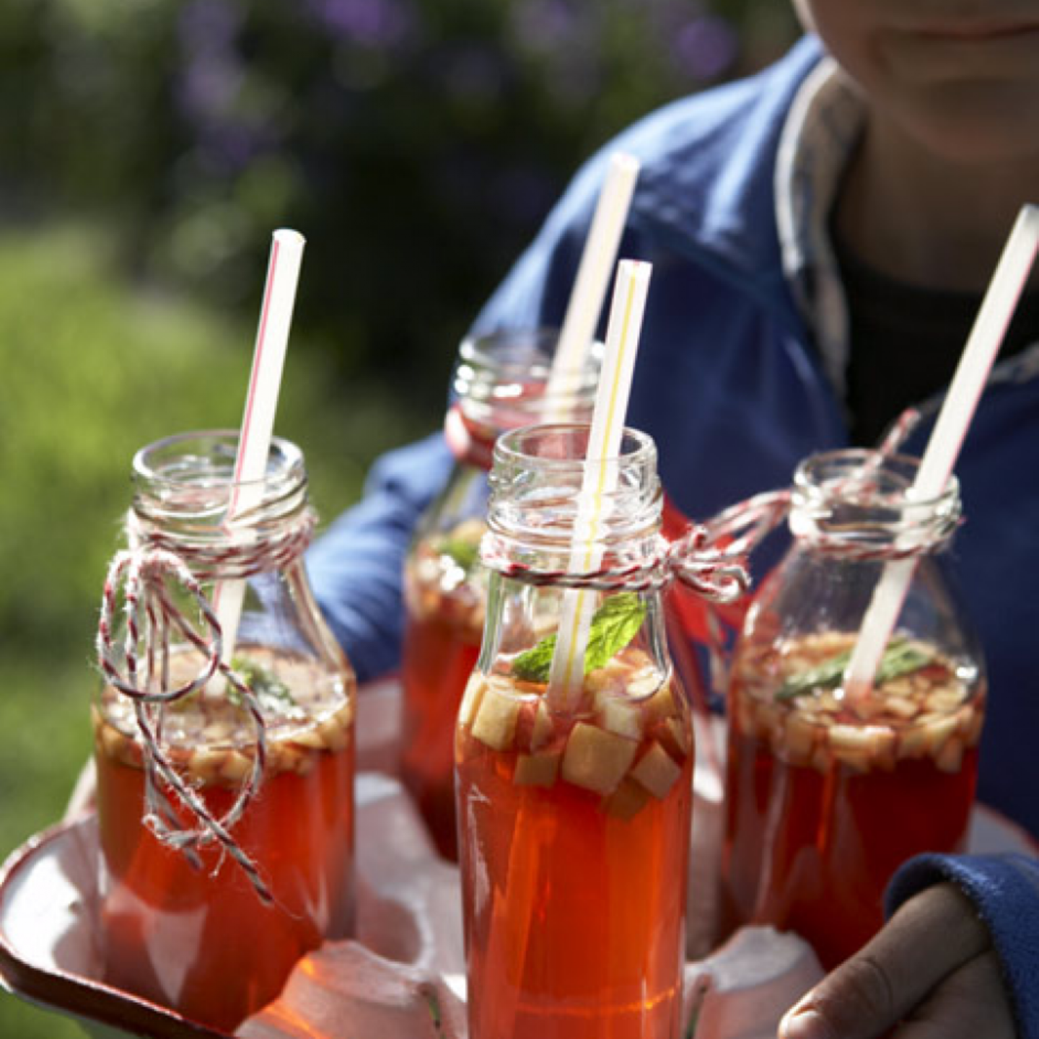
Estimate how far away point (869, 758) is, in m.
0.710
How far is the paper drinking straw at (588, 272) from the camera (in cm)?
73.9
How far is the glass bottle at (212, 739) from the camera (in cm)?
68.7
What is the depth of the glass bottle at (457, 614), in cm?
77.4
